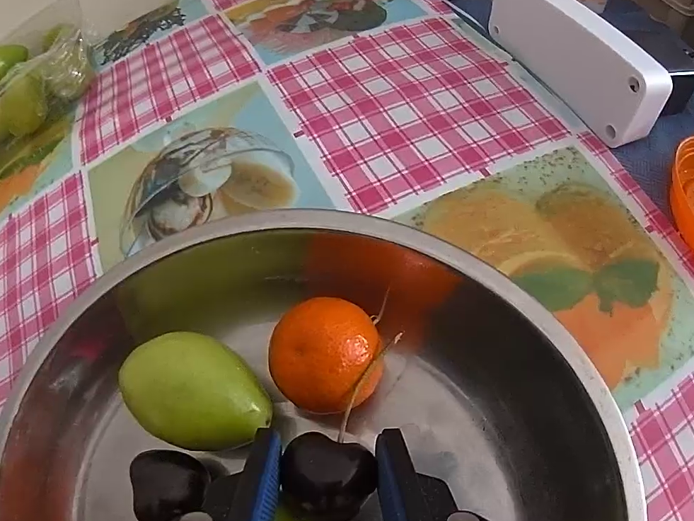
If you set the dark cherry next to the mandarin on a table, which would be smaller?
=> the dark cherry
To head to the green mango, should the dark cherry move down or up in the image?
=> up
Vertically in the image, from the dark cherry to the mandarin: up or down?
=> up
